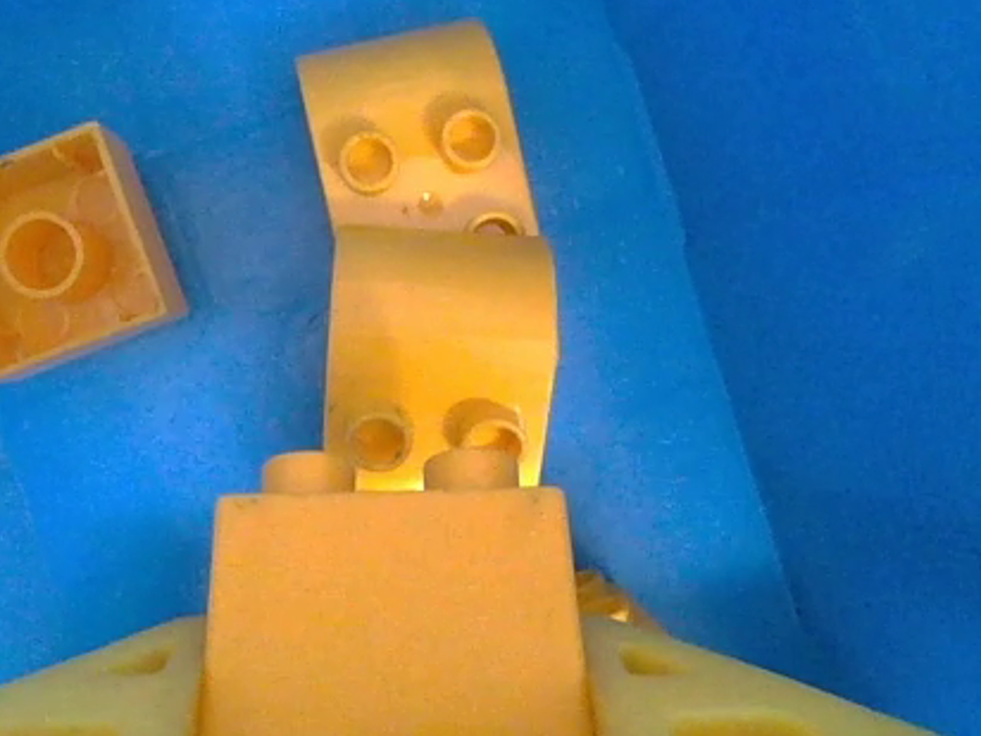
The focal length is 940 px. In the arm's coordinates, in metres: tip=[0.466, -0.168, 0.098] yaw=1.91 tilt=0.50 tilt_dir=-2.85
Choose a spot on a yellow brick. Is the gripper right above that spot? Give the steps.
Yellow brick: at (398, 703)
Going straight down, the gripper lands at: (391, 674)
Error right in the image ≈ 0.000 m
Error up in the image ≈ 0.004 m
Image right, in the arm's axes = (cos(yaw), sin(yaw)) = (cos(1.91), sin(1.91)) = (-0.333, 0.943)
Image up, in the arm's axes = (-sin(yaw), cos(yaw)) = (-0.943, -0.333)
Move = error right × image right + error up × image up = 0.000 × (-0.333, 0.943) + 0.004 × (-0.943, -0.333) = (-0.004, -0.001) m
Target = tip + move = (0.466, -0.168) + (-0.004, -0.001) = (0.462, -0.169) m
Distance to move = √((-0.004)² + (-0.001)²) = 0.004 m
Lined up (within 0.02 m)? 0.004 < 0.02, so yes
